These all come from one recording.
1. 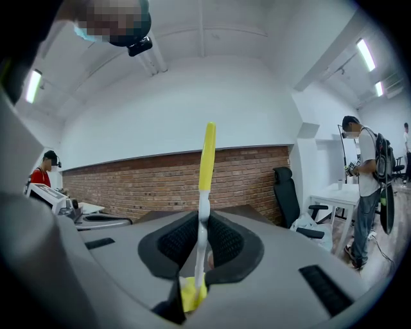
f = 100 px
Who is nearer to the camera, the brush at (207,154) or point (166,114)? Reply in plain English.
That's the brush at (207,154).

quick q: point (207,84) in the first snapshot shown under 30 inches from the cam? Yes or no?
no

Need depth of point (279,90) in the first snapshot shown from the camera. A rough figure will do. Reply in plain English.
Its depth is about 41 inches.

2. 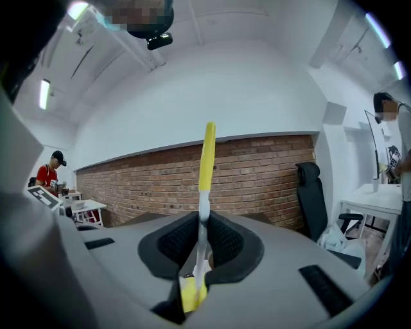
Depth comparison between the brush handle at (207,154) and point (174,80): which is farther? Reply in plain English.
Probably point (174,80).

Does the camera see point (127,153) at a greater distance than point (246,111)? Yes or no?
yes

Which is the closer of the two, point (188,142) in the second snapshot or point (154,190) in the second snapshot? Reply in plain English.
The closer one is point (188,142) in the second snapshot.

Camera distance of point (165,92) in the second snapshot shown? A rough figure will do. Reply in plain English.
Close to 35 inches.

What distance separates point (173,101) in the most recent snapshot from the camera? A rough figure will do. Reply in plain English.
34 inches or so.

